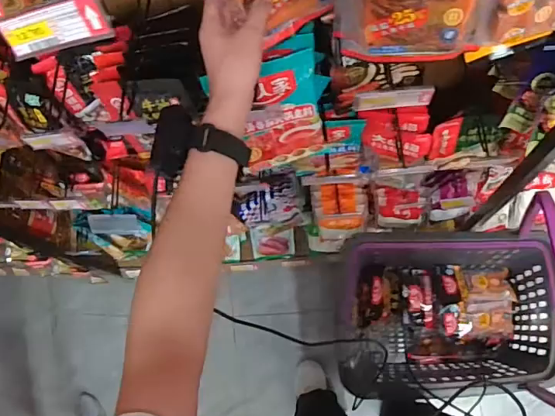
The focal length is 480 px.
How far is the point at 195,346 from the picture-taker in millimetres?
403

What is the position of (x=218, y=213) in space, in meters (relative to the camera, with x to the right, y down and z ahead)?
(-0.057, 0.006, 0.458)

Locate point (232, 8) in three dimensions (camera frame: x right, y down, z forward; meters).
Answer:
(-0.060, -0.217, 0.503)

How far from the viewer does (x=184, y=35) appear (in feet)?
2.208

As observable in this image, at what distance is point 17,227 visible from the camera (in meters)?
1.245

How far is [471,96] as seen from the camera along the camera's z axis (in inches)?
34.94

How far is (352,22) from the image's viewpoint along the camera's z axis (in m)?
0.500

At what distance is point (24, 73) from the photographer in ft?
2.295

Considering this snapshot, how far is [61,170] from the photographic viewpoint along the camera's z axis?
1.010 m

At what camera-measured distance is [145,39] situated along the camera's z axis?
27.14 inches

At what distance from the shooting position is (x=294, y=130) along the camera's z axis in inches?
30.18
